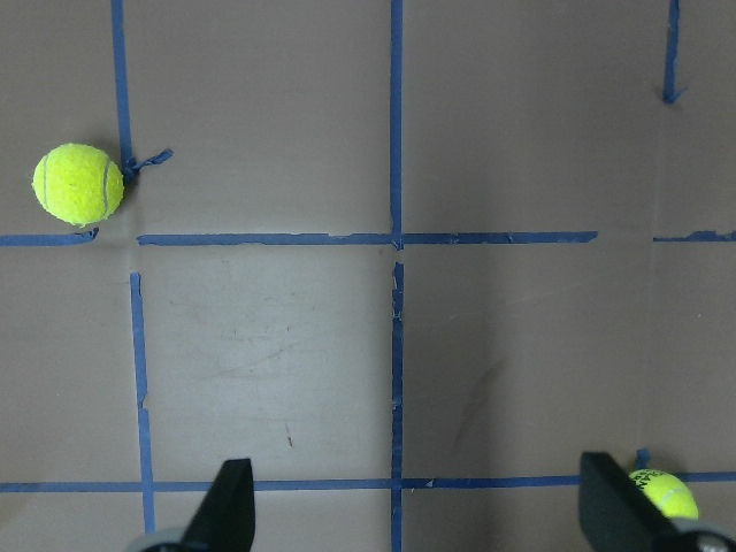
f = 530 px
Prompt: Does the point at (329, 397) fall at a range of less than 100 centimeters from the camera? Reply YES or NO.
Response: YES.

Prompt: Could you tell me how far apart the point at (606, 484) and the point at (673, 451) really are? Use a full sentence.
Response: The distance of the point at (606, 484) from the point at (673, 451) is about 47.8 centimeters.

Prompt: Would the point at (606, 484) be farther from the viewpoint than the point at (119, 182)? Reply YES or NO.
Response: NO.

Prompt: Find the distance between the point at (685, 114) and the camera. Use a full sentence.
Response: The point at (685, 114) is at a depth of 47.8 centimeters.

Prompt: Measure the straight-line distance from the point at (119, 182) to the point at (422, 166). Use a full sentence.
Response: The real-world distance between the point at (119, 182) and the point at (422, 166) is approximately 26.0 centimeters.

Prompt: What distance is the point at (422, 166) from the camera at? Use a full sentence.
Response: Relative to the camera, the point at (422, 166) sits at a depth of 47.8 centimeters.

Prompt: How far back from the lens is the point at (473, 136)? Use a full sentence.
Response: From the viewpoint of this photo, the point at (473, 136) is 47.6 centimeters away.

